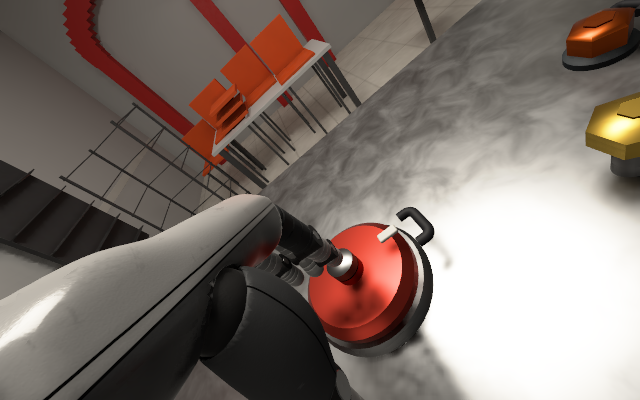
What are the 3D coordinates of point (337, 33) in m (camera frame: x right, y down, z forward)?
(0.240, -2.279, 3.621)

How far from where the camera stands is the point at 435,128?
43.6cm

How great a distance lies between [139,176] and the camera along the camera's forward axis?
304.7 centimetres

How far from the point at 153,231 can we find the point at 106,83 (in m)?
2.087

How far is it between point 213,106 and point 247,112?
1.156 ft

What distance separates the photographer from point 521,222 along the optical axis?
27.7 cm

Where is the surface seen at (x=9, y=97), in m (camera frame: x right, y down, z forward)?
(-2.765, -0.913, 2.355)

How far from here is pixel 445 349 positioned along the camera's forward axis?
0.833ft

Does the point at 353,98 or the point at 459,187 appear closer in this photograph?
the point at 459,187

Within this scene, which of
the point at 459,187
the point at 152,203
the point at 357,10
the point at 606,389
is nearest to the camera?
the point at 606,389

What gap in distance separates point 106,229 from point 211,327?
2.634 m

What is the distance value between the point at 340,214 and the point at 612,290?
1.045ft

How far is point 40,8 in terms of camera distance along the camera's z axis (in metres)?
2.780

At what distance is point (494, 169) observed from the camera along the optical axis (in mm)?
330

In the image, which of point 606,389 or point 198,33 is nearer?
point 606,389

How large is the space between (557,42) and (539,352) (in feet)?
1.397

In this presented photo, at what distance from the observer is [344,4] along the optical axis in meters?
3.456

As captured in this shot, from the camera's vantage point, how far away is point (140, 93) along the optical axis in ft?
10.748

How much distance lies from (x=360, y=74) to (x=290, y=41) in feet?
3.028

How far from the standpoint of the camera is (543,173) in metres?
0.292

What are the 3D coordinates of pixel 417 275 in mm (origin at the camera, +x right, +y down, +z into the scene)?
(107, 83, 290)

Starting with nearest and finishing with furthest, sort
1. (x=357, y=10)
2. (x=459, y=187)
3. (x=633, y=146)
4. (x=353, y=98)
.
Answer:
1. (x=633, y=146)
2. (x=459, y=187)
3. (x=353, y=98)
4. (x=357, y=10)

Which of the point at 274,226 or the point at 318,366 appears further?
the point at 274,226
